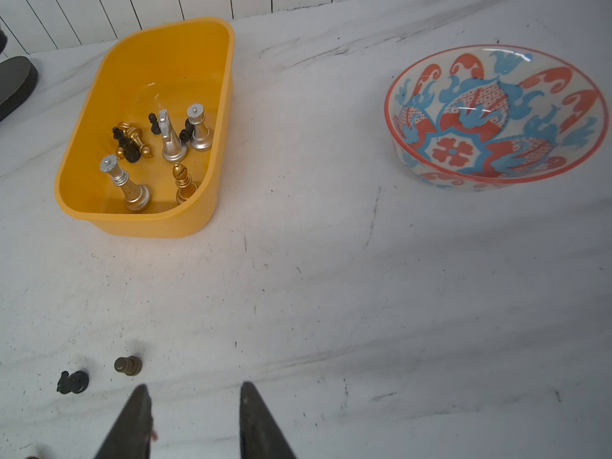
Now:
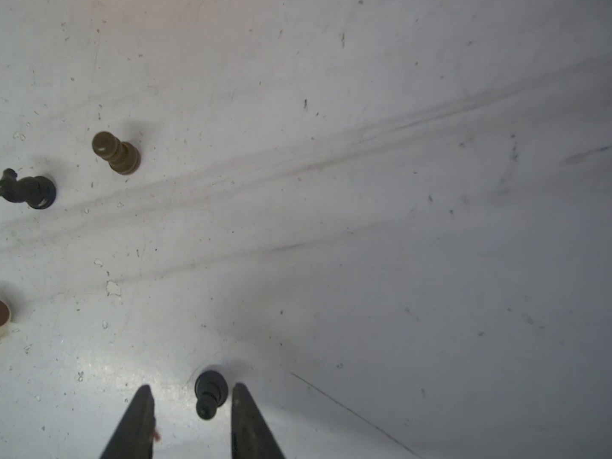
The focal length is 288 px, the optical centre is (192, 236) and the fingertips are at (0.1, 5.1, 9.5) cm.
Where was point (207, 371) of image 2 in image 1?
out of view
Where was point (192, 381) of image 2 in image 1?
out of view
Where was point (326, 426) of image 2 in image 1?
out of view
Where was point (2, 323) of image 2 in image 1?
out of view
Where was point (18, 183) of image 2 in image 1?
[68, 380]
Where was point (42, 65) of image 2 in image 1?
[92, 298]
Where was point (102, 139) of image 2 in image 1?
[121, 362]
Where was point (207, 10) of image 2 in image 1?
[186, 281]
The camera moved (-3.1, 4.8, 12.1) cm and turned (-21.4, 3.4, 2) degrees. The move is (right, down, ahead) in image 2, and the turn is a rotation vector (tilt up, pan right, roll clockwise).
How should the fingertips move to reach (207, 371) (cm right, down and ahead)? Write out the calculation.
Same point in image 1: out of view, so can't triangulate
Depth by eye ≈ 13.9 cm
Right of the camera ≈ 0.7 cm
Down from the camera ≈ 6.1 cm
From the fingertips = (right, down, depth) − fingertips = (0.7, 6.1, 13.9) − (0.1, 5.1, 9.5) = (0.6, 1.0, 4.4) cm
Between the fingers? no
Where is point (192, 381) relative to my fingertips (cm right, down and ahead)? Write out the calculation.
Same point in image 1: out of view, so can't triangulate
Depth by eye ≈ 14.0 cm
Right of the camera ≈ 0.0 cm
Down from the camera ≈ 6.6 cm
From the fingertips = (right, down, depth) − fingertips = (0.0, 6.6, 14.0) − (0.1, 5.1, 9.5) = (-0.1, 1.5, 4.5) cm
Between the fingers? no
